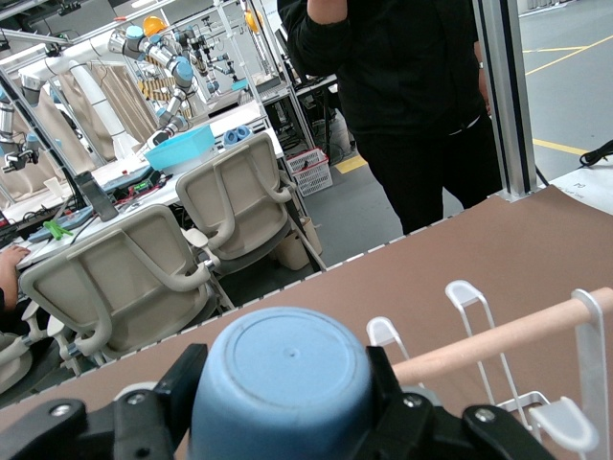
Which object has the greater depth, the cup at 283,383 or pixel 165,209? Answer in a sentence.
Pixel 165,209 is deeper.
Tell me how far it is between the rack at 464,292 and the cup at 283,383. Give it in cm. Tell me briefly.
Roughly 18.9 cm in a straight line.
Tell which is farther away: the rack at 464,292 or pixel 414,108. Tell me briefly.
Looks like pixel 414,108.
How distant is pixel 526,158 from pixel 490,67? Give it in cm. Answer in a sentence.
It's about 15.0 cm.
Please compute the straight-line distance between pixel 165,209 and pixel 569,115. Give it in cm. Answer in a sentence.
I'd say 267.5 cm.
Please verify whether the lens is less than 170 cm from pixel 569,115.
no
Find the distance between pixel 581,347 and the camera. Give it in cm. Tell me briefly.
Estimated at 22.3 cm.
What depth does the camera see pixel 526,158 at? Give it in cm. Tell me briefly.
57.3 cm from the camera.
